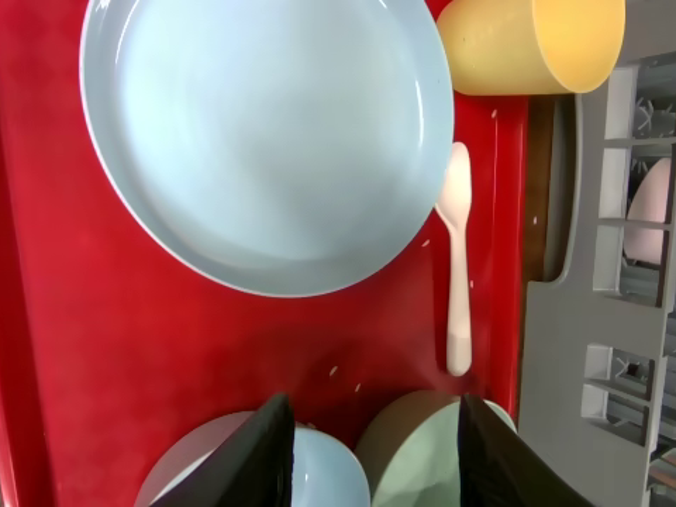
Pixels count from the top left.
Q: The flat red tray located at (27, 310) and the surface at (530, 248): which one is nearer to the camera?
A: the flat red tray located at (27, 310)
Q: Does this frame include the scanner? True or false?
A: false
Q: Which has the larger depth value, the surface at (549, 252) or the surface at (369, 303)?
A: the surface at (549, 252)
